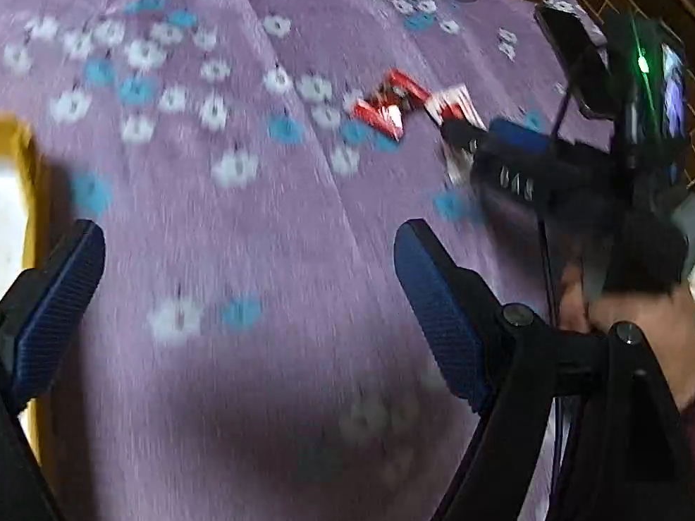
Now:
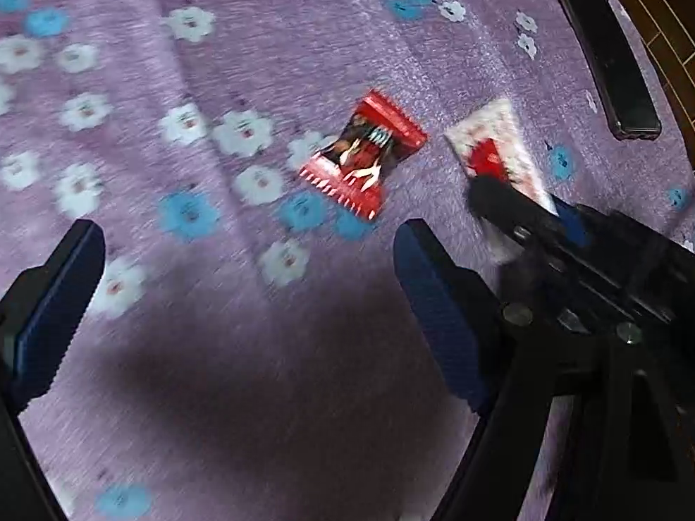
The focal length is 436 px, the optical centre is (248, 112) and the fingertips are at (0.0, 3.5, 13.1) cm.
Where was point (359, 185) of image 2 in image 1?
[388, 116]
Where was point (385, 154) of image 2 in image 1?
[402, 100]
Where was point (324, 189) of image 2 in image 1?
[366, 120]
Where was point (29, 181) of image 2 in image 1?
[180, 107]
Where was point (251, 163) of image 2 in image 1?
[321, 105]
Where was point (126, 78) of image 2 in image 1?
[240, 53]
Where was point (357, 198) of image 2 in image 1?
[387, 127]
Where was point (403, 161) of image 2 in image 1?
[415, 110]
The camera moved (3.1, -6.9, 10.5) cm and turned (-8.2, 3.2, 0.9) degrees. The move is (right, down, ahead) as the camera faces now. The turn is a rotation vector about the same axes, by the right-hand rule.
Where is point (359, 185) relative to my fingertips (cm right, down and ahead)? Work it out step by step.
In image 1: (388, 116)
Lens distortion: small
Corrected for the turn = (388, 116) rotated by (8.2, -3.2, -0.9) degrees = (362, 52)
Parallax in y = 52 − 185 = -133 px
Pixels from centre = 52 − 112 = -60 px
Depth = (focal length × move down − pixels from centre × move ahead) ÷ parallax = (436 × (-6.9) − (-60) × 10.5) ÷ (-133) = (-3008.4 − (-630)) ÷ (-133) = -2378.4 ÷ (-133) = 17.9 cm
Right of the camera ≈ 4.7 cm
Down from the camera ≈ 3.1 cm
Offset = (right, down, depth) − fingertips = (4.7, 3.1, 17.9) − (0.0, 3.5, 13.1) = (4.7, -0.4, 4.8) cm
Between the fingers? no
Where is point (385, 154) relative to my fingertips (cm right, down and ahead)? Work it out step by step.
In image 1: (402, 100)
Lens distortion: small
Corrected for the turn = (402, 100) rotated by (8.2, -3.2, -0.9) degrees = (376, 35)
Parallax in y = 35 − 154 = -119 px
Pixels from centre = 35 − 112 = -77 px
Depth = (focal length × move down − pixels from centre × move ahead) ÷ parallax = (436 × (-6.9) − (-77) × 10.5) ÷ (-119) = (-3008.4 − (-808.5)) ÷ (-119) = -2199.9 ÷ (-119) = 18.5 cm
Right of the camera ≈ 6.0 cm
Down from the camera ≈ 1.8 cm
Offset = (right, down, depth) − fingertips = (6.0, 1.8, 18.5) − (0.0, 3.5, 13.1) = (6.0, -1.7, 5.4) cm
Between the fingers? no
